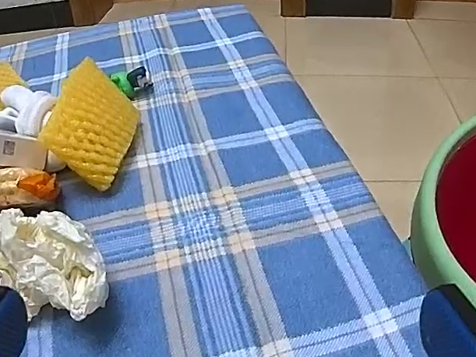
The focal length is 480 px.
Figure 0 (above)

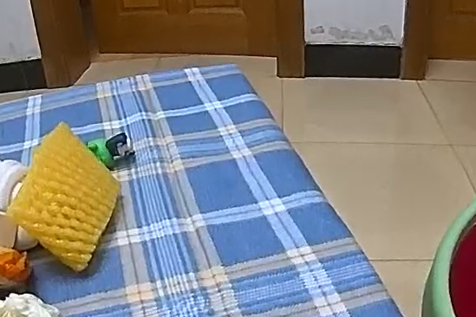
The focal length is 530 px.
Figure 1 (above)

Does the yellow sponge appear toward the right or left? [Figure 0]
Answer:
left
